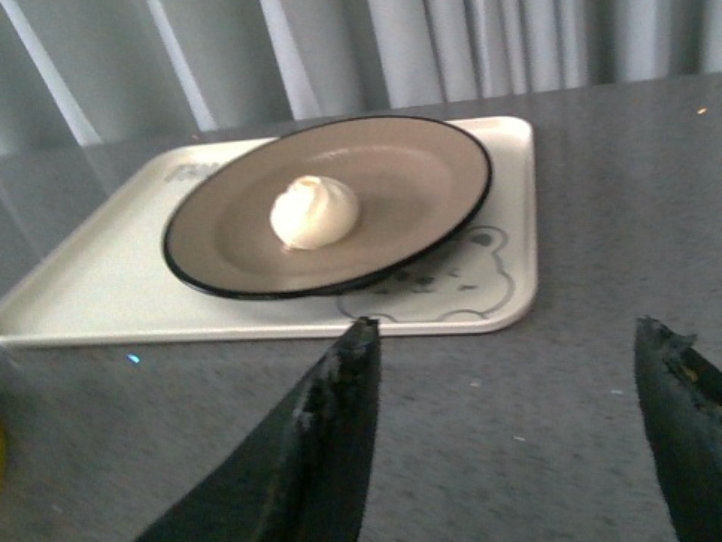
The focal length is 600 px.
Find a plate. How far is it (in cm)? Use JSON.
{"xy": [415, 172], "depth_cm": 46.0}
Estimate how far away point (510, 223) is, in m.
0.43
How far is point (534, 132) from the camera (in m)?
0.56
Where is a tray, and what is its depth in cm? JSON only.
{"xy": [105, 290], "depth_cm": 43.4}
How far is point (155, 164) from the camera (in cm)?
60.4
